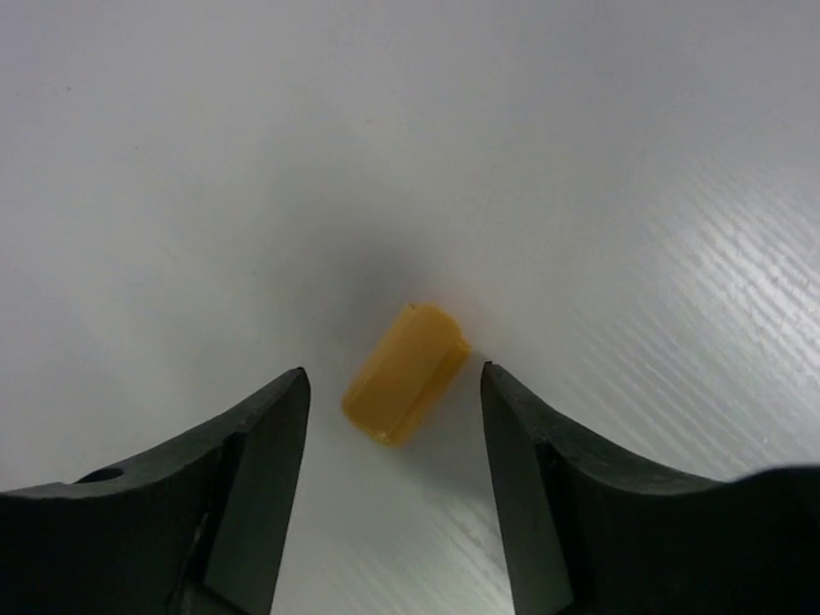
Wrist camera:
**gripper aperture needed for the small orange-yellow cap at 406,374, in centimetres?**
2.3 cm

**please estimate depth for the small orange-yellow cap at 406,374
I need it in centimetres.**
14.1 cm

**What is the maximum extent of the small orange-yellow cap at 406,374, in centimetres?**
4.1 cm

